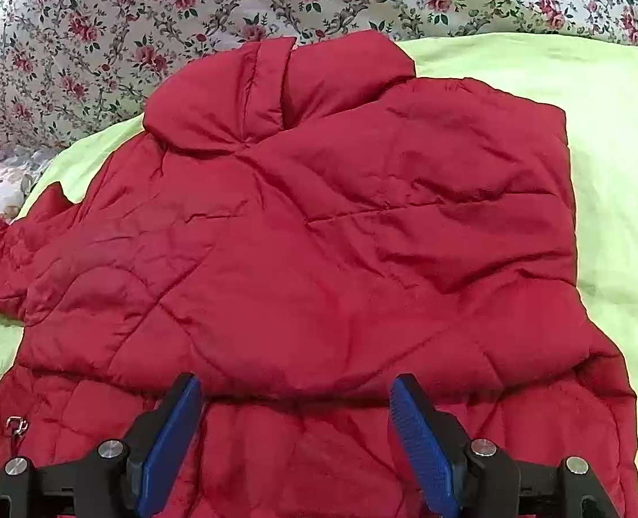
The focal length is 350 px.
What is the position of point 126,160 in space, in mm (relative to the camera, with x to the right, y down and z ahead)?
(-194, -105, 313)

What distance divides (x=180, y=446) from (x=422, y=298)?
0.392ft

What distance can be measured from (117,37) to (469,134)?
434mm

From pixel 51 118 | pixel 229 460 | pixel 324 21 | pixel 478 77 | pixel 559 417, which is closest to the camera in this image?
pixel 559 417

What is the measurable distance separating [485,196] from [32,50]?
23.31 inches

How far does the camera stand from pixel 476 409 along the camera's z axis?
0.131 metres

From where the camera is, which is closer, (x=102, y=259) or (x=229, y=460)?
(x=229, y=460)

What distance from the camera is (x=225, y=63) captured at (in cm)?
28.5

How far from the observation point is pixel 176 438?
79 millimetres

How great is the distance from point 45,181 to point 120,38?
26.2cm

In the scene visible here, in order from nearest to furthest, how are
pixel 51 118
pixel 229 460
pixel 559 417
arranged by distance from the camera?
pixel 559 417 → pixel 229 460 → pixel 51 118

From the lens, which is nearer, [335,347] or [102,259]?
[335,347]

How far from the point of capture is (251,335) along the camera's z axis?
15.2 cm

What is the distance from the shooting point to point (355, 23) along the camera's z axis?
337 millimetres

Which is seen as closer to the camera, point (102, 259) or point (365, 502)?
point (365, 502)

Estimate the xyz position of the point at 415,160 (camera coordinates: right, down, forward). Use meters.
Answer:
(0.050, -0.051, 0.173)

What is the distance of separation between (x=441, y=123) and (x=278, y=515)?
20.7cm

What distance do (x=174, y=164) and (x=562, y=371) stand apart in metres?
0.328

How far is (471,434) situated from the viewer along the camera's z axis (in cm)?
12.5

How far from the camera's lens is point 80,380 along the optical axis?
0.191m

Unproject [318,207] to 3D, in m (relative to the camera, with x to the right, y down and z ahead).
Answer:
(0.000, -0.028, 0.195)

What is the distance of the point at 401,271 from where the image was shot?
16.8 centimetres

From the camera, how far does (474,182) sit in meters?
0.157
